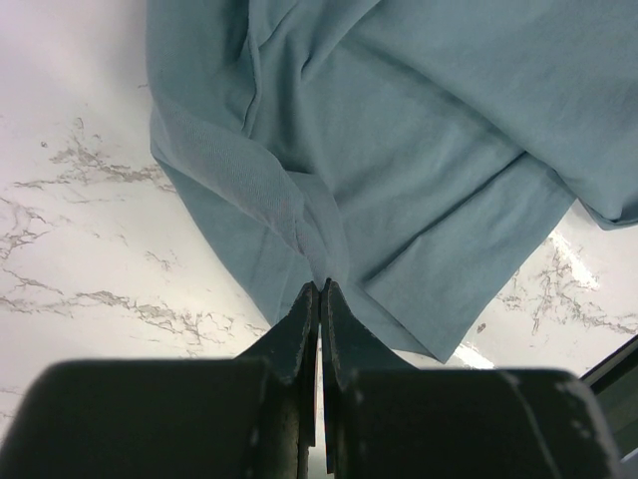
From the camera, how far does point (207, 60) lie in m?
0.21

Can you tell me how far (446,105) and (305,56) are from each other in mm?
98

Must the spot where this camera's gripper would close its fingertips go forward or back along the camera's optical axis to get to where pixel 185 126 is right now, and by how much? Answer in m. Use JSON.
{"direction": "forward", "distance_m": 0.030}

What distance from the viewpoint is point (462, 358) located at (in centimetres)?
35.3

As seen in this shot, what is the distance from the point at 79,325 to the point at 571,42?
39.3 cm

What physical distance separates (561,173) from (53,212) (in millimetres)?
346

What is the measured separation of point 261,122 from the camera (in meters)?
0.24

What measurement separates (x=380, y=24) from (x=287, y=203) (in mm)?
136

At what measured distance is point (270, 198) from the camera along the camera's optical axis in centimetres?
17.2

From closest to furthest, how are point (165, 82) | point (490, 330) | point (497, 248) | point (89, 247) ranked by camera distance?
point (165, 82), point (89, 247), point (497, 248), point (490, 330)

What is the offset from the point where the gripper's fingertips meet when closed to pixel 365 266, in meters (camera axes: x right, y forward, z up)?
(0.032, 0.148, -0.001)

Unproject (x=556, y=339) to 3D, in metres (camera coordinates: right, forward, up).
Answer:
(0.217, 0.362, -0.092)

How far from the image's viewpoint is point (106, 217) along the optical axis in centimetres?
25.4

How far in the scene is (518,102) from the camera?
262 millimetres

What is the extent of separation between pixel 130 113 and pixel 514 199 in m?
0.27

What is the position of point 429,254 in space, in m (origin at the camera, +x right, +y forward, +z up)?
(0.080, 0.301, -0.011)

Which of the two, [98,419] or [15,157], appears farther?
[15,157]

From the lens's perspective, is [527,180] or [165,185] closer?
[165,185]

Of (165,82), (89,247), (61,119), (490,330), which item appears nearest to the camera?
(165,82)

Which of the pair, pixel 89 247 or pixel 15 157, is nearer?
pixel 15 157

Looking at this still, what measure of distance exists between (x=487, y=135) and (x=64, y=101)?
269 millimetres

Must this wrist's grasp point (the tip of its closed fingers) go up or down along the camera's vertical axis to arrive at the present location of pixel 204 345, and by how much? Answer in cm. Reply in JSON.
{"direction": "down", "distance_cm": 6.4}

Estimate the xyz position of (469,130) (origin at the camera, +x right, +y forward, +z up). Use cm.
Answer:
(9.9, 26.7, 7.6)

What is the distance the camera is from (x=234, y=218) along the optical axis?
0.860 ft

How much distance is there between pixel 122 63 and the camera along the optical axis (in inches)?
8.67

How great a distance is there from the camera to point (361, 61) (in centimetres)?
23.8

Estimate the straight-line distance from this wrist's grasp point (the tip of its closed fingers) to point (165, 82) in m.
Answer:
0.12
